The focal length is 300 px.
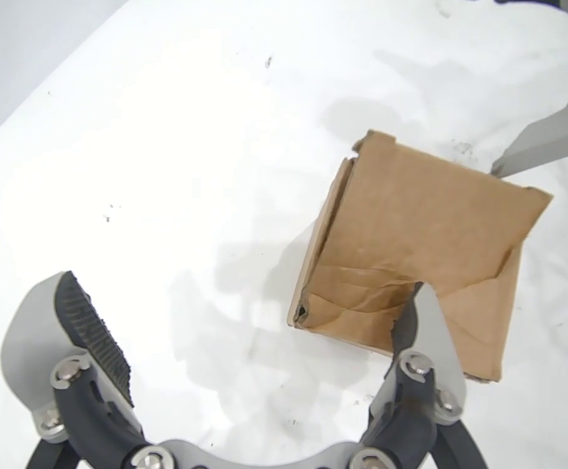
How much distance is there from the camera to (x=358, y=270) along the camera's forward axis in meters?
0.12

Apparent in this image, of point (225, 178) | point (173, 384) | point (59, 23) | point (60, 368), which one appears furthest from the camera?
point (59, 23)

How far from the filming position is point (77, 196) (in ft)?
0.69

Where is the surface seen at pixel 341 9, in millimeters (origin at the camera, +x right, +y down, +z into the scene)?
(49, -191, 273)

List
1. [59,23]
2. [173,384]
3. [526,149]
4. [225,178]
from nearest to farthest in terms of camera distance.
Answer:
1. [526,149]
2. [173,384]
3. [225,178]
4. [59,23]

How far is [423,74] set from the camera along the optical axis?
0.26 meters

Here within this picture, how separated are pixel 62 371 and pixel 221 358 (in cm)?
13.0

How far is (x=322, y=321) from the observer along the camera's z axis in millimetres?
116

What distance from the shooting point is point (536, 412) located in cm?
18.3

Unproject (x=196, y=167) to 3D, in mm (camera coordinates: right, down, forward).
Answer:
(-65, -50, 223)

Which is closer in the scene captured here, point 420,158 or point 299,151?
point 420,158

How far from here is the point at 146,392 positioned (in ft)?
0.57

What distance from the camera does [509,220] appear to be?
11.9 centimetres

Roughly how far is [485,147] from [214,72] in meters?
0.22

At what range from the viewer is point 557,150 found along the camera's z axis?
4.25 inches

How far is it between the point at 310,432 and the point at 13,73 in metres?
1.52

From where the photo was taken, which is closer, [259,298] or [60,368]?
[60,368]

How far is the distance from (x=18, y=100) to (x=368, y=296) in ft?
4.64

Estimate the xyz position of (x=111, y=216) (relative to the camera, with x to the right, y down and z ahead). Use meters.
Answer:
(-0.125, -0.014, 0.208)

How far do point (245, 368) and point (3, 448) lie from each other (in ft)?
0.57

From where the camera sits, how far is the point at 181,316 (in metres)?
0.19

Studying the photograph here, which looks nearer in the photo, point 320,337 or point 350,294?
point 350,294

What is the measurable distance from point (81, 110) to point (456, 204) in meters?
0.27
